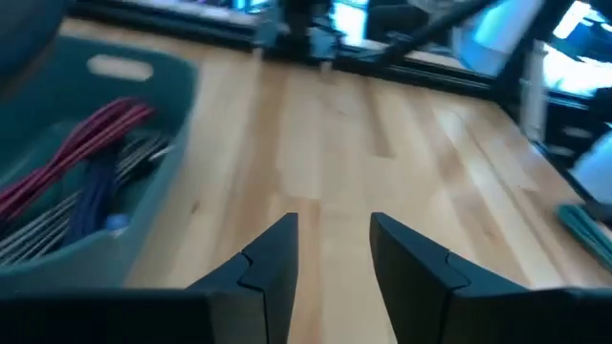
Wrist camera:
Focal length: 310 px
in gripper frame, up/down to the teal bin at (67,91)? (in m) Just the number. Use signs: + is up. 0.033
Should you shift left or right to be lined up with the teal bin at (67,91)? left
Forward gap along the approach axis between gripper tips and the teal bin at (67,91)? (in m) Just the number. 0.177
